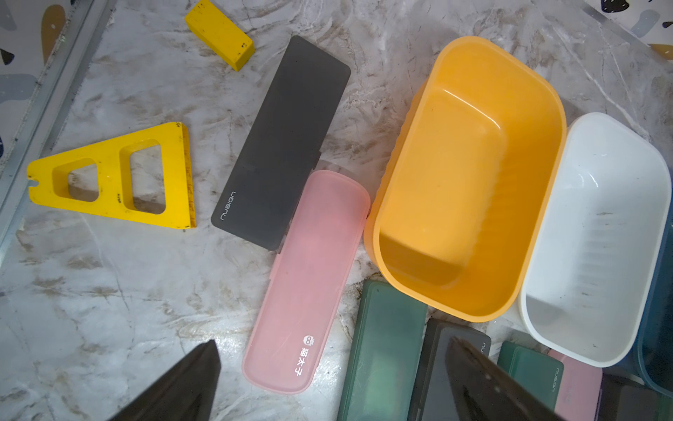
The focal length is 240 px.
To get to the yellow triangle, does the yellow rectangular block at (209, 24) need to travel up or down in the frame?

Down.

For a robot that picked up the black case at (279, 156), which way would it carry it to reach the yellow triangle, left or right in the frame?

Left.

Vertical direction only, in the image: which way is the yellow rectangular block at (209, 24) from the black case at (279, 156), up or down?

Up.

